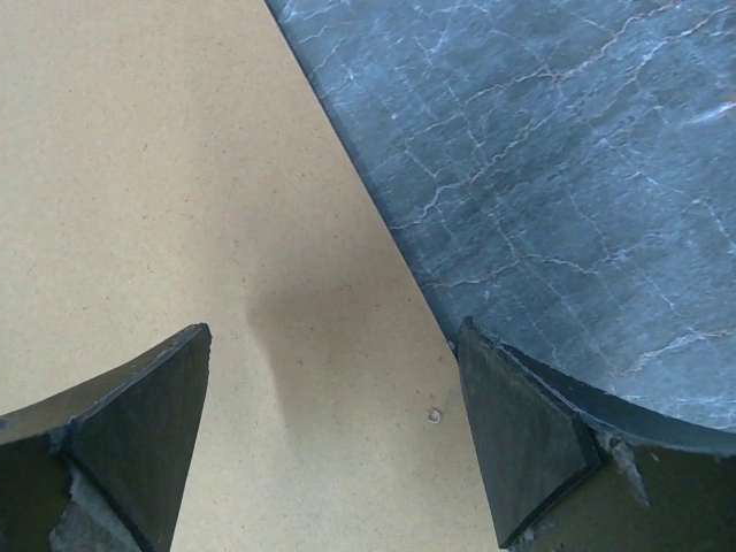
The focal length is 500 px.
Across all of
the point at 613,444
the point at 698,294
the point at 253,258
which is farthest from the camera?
the point at 253,258

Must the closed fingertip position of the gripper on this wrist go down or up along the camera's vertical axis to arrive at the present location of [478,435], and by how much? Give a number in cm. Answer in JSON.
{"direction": "down", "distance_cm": 2.3}

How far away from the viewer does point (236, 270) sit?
17.1 cm

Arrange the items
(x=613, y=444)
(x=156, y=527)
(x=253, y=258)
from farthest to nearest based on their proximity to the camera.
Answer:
(x=253, y=258)
(x=156, y=527)
(x=613, y=444)

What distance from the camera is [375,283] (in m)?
0.160

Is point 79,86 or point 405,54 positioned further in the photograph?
point 79,86

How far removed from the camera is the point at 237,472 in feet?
0.572

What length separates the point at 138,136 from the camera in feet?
0.580

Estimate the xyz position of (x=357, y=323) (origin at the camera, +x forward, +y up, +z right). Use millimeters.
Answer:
(162, -16, -4)

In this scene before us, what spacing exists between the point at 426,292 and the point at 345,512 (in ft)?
0.259

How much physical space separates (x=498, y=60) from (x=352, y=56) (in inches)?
1.77

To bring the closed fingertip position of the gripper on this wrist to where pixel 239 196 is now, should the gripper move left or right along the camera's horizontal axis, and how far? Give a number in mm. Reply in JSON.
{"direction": "left", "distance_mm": 34}

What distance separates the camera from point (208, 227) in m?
0.173

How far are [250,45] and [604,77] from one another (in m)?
0.111

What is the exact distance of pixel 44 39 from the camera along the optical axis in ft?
0.605

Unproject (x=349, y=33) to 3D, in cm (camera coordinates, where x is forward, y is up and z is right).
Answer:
(15.9, 7.8, -0.6)

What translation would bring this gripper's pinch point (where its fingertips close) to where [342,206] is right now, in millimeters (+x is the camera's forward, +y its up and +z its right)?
(13, 40, 2)

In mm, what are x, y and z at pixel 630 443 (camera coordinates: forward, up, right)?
(64, -21, 33)

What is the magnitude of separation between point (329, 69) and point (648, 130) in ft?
0.314

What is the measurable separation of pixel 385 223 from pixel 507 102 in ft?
0.166

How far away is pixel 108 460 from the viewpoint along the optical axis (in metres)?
0.080

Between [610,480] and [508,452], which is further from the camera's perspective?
[508,452]

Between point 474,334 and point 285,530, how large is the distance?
0.100 m

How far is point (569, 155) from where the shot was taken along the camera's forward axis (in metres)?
0.147

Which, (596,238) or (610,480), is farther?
(596,238)

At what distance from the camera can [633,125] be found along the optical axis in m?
0.143

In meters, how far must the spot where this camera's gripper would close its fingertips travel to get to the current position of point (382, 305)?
0.020
